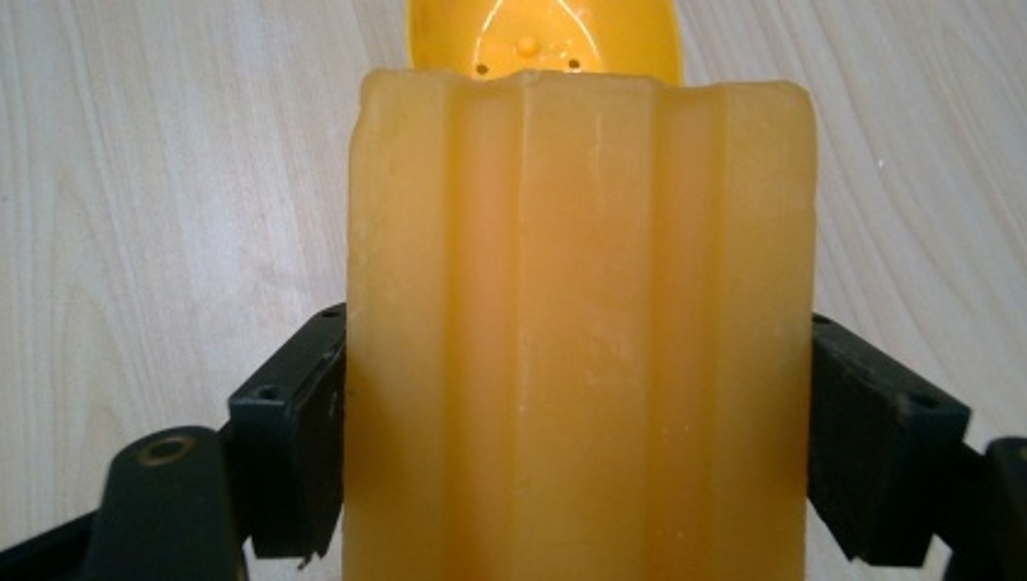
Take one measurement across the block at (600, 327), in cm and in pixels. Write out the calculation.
Actual span ≈ 6.6 cm
Edge pixels: (346, 325), (809, 330)
Span in the image = √((809 − 346)² + (330 − 325)²) = 463 px
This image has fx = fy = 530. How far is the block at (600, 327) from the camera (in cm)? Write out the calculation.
Distance = focal length × actual span ÷ span in the image = 530 × 6.6 ÷ 463 = 7.6 cm
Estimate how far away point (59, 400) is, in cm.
17.8
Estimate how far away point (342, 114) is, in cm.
20.1
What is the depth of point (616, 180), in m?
0.072
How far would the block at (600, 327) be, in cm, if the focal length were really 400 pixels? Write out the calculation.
Distance = focal length × actual span ÷ span in the image = 400 × 6.6 ÷ 463 = 5.7 cm
